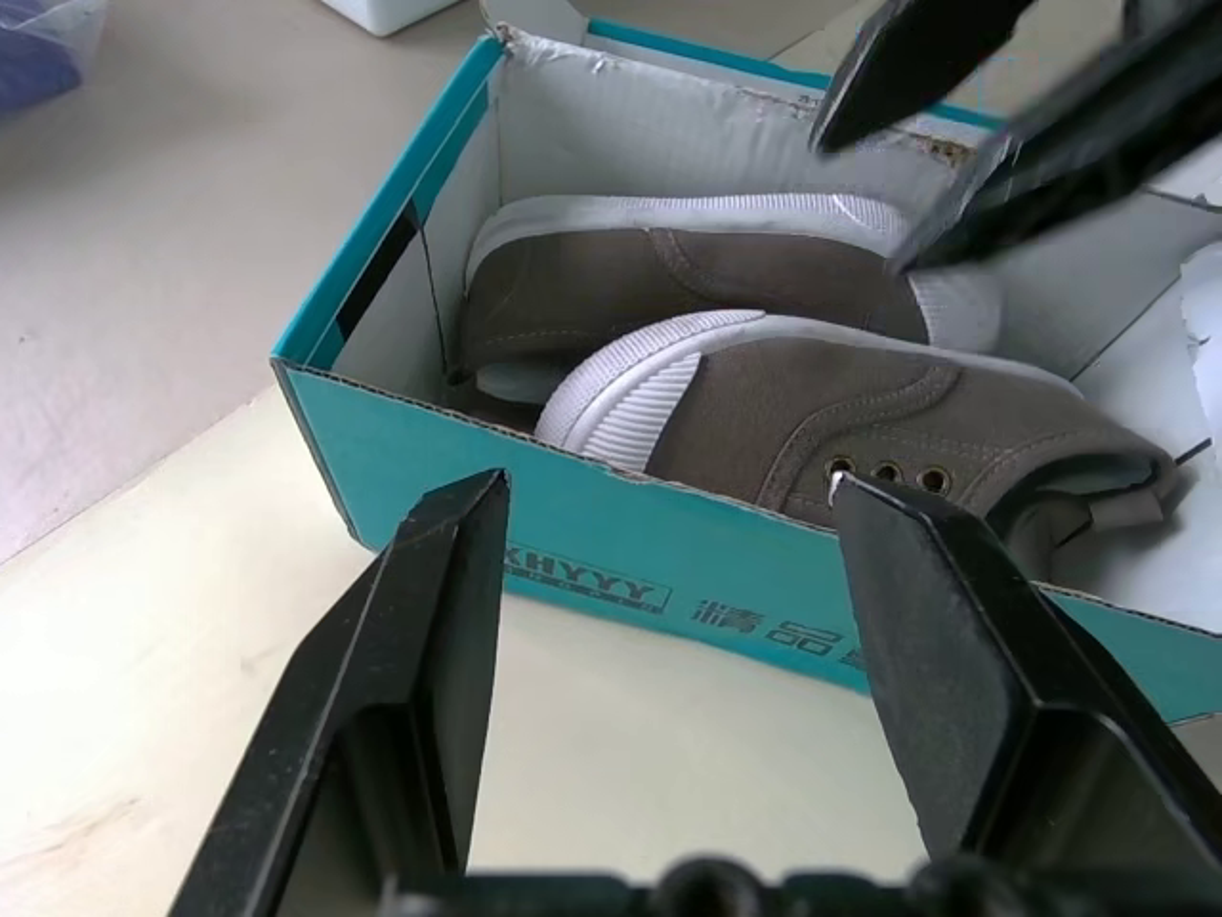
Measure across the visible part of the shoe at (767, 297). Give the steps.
Actual size ≈ 15.7 cm
Endpoints: (465, 301), (1000, 294)
Size in the image = √((1000 - 465)² + (301 - 294)²) = 535 px
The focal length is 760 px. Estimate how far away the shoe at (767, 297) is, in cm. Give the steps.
Distance from the camera = focal length · actual size / size in the image = 760 · 15.7 / 535 = 22.3 cm
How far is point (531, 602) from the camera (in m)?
0.222
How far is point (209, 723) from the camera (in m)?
0.202
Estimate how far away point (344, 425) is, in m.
0.156
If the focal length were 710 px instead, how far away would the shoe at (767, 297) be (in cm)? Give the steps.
Distance from the camera = focal length · actual size / size in the image = 710 · 15.7 / 535 = 20.8 cm
